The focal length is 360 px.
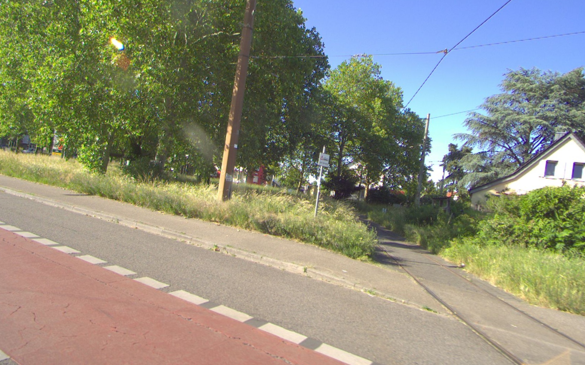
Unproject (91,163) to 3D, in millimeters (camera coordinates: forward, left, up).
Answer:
(25014, 14414, 1317)

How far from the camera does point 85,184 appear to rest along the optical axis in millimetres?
14090

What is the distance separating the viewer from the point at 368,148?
40285 millimetres

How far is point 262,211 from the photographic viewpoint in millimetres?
10417

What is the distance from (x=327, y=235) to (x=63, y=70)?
17169 mm

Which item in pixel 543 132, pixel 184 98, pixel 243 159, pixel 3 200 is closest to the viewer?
pixel 3 200

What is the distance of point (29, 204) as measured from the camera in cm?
1071

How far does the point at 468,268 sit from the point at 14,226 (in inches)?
438

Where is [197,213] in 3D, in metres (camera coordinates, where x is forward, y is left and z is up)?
(11.42, 3.08, -0.95)

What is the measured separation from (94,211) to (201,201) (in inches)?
125

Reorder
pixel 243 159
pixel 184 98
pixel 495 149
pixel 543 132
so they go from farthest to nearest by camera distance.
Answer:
pixel 495 149 → pixel 543 132 → pixel 243 159 → pixel 184 98

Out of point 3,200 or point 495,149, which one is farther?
point 495,149

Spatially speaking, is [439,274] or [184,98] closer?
[439,274]

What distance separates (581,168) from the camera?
30455mm

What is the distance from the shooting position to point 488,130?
123ft

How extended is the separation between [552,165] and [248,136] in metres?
25.4

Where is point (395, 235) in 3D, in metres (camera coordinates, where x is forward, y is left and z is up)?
(18.38, -5.24, -2.60)

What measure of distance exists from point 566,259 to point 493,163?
3670 centimetres

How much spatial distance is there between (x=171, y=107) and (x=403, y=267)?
1182cm

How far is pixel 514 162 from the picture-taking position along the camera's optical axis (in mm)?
42122

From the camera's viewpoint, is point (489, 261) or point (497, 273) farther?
point (489, 261)

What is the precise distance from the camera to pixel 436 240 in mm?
13308

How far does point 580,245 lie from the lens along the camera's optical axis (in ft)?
33.9
